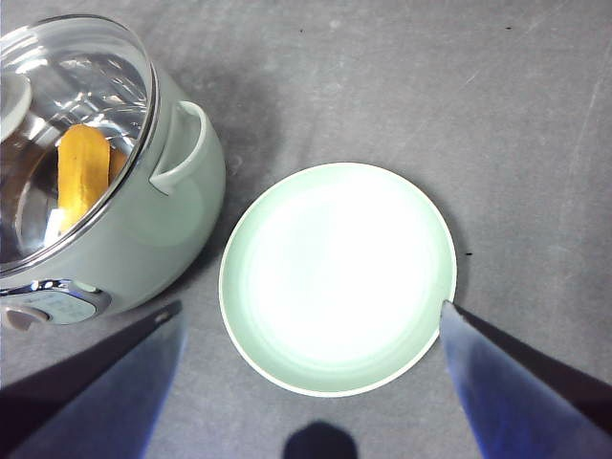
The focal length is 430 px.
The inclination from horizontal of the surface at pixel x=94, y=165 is 68 degrees.
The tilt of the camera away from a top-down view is 28 degrees.
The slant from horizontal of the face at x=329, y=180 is 37 degrees.
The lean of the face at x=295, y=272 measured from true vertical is 89 degrees.
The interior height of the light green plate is 0.8 inches.
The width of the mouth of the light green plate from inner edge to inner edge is 7.5 inches.
